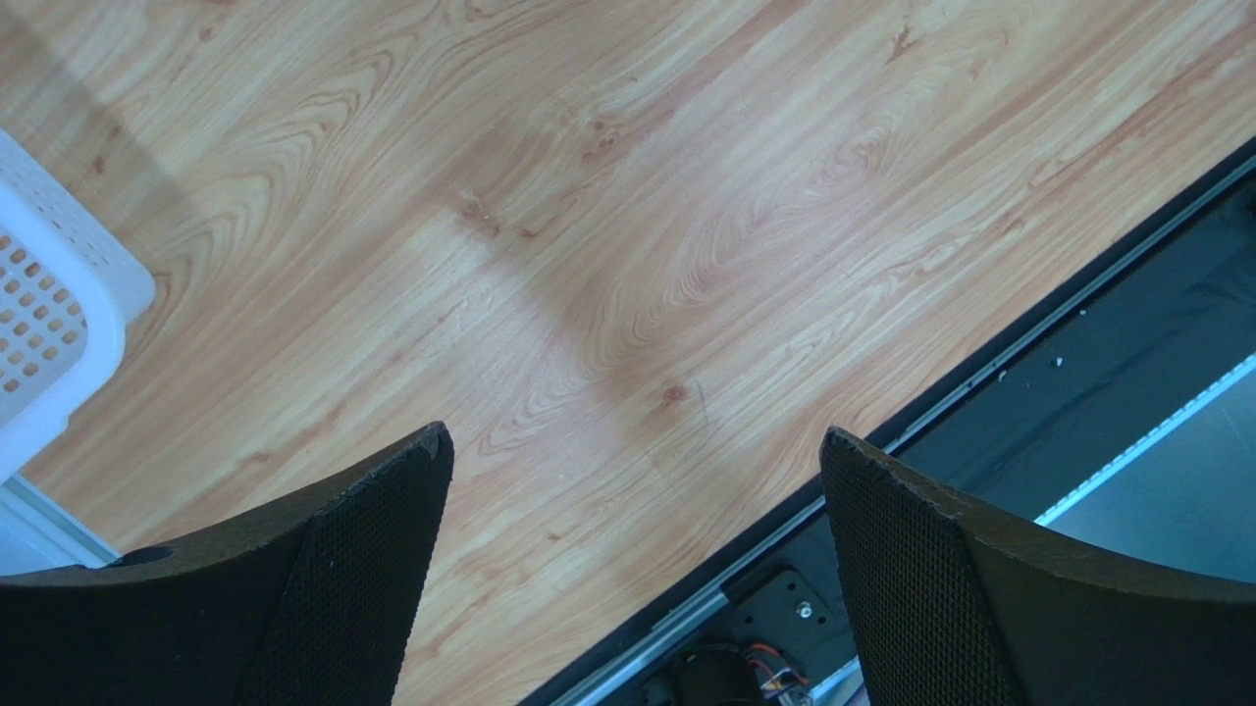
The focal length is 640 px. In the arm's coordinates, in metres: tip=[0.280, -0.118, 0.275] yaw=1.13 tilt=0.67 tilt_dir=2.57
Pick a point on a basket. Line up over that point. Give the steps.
Basket: at (76, 282)
Going straight down, the gripper lands at: (593, 302)
Error right in the picture ≈ -0.226 m
Error up in the picture ≈ 0.022 m
Picture right, in the arm's axes = (cos(yaw), sin(yaw)) = (cos(1.13), sin(1.13)) = (0.427, 0.904)
Picture up, in the arm's axes = (-sin(yaw), cos(yaw)) = (-0.904, 0.427)
Move = error right × picture right + error up × picture up = -0.226 × (0.427, 0.904) + 0.022 × (-0.904, 0.427) = (-0.116, -0.195) m
Target = tip + move = (0.280, -0.118) + (-0.116, -0.195) = (0.164, -0.313) m
Distance to move = √((-0.116)² + (-0.195)²) = 0.227 m
Lined up to begin with (within 0.02 m)? 0.227 ≥ 0.02, so no
